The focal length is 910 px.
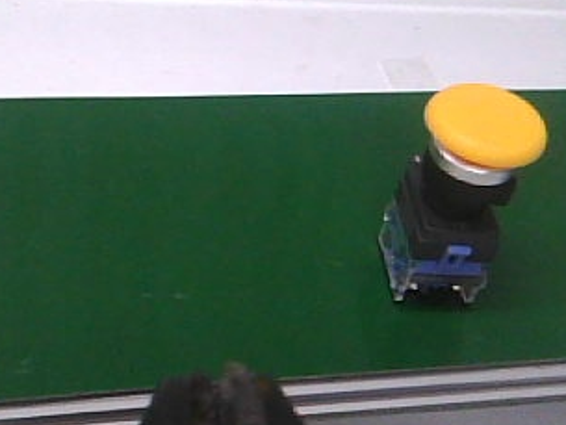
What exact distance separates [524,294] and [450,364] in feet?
0.163

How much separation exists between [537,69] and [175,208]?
0.321 metres

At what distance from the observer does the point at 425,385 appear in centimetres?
32.0

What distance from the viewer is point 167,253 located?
0.333 m

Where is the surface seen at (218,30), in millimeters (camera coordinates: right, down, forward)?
(-40, -112, 560)

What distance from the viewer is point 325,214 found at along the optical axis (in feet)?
1.190

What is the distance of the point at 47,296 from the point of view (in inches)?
12.20

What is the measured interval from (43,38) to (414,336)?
310mm

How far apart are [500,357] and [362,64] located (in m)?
0.275

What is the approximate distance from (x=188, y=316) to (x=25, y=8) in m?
0.305

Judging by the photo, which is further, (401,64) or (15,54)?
(401,64)

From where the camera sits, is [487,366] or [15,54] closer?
[487,366]

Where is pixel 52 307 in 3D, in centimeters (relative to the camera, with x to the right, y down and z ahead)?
(-7.9, 3.2, 30.7)

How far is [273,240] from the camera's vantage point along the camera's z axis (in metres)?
0.348

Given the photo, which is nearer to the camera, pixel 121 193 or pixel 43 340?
pixel 43 340

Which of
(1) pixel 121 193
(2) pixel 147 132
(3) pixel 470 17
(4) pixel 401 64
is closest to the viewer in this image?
(1) pixel 121 193

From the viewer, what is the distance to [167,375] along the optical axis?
29.3 cm

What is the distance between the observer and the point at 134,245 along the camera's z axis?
1.094 feet

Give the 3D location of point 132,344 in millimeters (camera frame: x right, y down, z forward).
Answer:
(-50, 44, 302)

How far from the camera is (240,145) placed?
0.384 metres

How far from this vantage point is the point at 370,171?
0.386m

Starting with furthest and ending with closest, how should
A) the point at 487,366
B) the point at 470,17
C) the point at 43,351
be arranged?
the point at 470,17 → the point at 487,366 → the point at 43,351

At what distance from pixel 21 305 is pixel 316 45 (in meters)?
0.314
